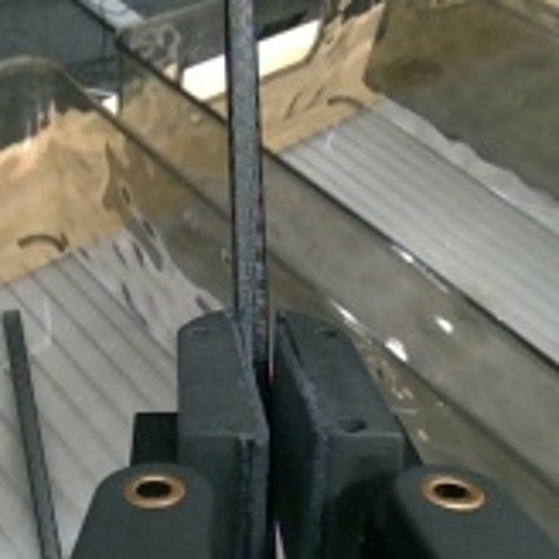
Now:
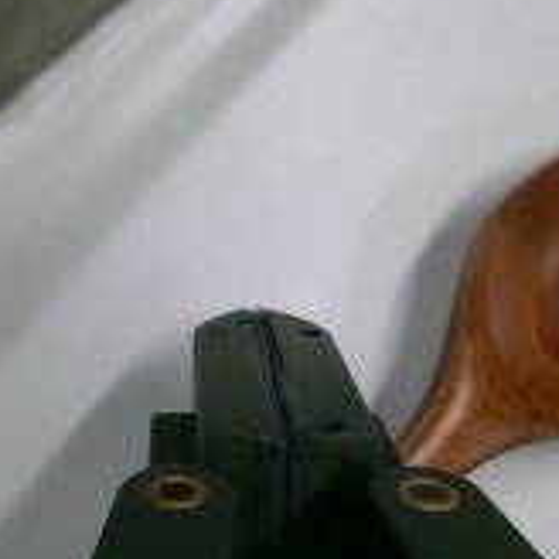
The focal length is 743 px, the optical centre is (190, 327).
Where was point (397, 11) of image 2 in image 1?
out of view
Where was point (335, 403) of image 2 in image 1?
on the gripper
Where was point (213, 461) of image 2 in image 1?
on the gripper
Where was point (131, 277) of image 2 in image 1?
out of view
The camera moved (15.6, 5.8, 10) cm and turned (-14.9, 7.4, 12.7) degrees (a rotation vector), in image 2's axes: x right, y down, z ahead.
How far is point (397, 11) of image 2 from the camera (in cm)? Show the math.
Match in image 1: out of view, so can't triangulate
Depth ≈ 15.9 cm
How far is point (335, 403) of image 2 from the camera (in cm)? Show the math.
Match in image 1: it moves with the camera, so can't triangulate
Depth ≈ 7.9 cm
